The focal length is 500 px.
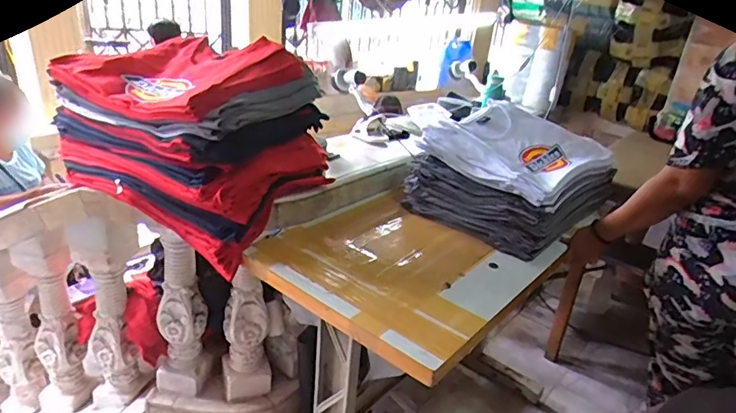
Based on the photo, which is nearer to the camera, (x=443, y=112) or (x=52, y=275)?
(x=52, y=275)

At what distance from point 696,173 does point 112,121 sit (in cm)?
128.5

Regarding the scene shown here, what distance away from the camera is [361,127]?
168.3 cm

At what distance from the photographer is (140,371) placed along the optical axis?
159.9 centimetres

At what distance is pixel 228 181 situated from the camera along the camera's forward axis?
103.9 cm

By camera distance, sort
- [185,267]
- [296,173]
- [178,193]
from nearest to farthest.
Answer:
1. [178,193]
2. [296,173]
3. [185,267]

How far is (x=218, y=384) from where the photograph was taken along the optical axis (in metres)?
1.586

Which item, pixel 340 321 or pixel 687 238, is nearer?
pixel 340 321

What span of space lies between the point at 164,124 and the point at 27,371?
1227 mm

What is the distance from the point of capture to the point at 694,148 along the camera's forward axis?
108.0 centimetres

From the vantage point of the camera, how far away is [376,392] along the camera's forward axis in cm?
142.8

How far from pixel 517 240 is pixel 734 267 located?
43.4 cm

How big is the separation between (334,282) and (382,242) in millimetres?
211

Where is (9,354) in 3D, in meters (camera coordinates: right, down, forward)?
(-1.200, 0.497, 1.671)

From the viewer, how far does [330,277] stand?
3.501ft

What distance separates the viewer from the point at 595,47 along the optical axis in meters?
2.068

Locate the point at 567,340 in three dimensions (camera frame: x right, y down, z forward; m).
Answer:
(0.852, 0.571, 2.127)

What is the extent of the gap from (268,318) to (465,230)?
0.665 meters

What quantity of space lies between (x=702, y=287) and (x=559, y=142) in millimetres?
589

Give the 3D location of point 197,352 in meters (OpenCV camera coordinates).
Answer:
(-0.512, 0.438, 1.500)

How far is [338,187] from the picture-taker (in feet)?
4.360

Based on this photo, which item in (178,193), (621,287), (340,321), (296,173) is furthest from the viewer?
(621,287)

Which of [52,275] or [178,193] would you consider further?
[52,275]
